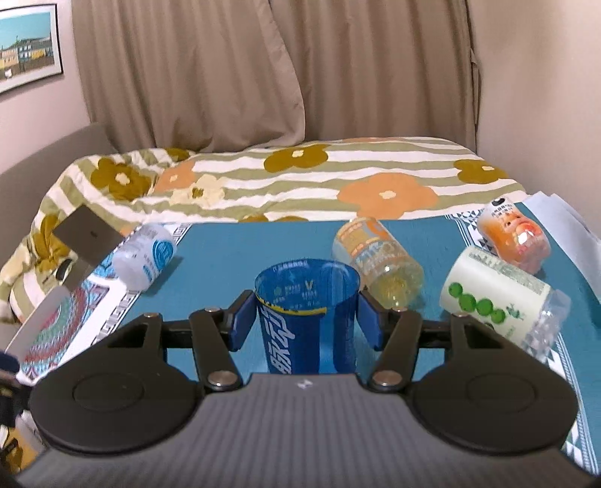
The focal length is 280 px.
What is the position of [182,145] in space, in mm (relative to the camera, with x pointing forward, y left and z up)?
(1521, 727, 517)

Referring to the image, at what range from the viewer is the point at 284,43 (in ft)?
3.602

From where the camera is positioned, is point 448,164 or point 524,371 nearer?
point 524,371

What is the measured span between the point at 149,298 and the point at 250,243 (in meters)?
0.151

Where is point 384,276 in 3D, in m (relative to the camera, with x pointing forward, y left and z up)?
(0.211, -0.063, -0.035)

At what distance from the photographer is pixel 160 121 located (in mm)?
1384

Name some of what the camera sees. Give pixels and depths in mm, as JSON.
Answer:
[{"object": "green-dotted white container", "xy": [496, 297], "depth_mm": 168}, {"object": "orange packet", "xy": [514, 237], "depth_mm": 222}, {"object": "blue translucent cup", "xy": [306, 319], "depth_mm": 117}, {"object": "teal mat", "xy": [233, 248], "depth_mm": 362}, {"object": "orange-labelled bottle", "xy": [375, 259], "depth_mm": 220}]

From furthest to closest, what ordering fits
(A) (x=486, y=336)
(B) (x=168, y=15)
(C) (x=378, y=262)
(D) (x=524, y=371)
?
(B) (x=168, y=15)
(C) (x=378, y=262)
(A) (x=486, y=336)
(D) (x=524, y=371)

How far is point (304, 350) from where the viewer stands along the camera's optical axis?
121mm

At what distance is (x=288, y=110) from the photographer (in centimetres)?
122.8

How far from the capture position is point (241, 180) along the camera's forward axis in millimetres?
1049

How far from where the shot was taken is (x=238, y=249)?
0.356 metres

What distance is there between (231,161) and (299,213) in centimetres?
55.8

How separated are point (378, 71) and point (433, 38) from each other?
359 millimetres

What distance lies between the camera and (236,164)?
45.54 inches

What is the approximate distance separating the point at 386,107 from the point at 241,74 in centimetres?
73.9

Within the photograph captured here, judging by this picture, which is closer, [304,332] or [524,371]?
[524,371]

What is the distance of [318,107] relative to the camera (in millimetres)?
1327
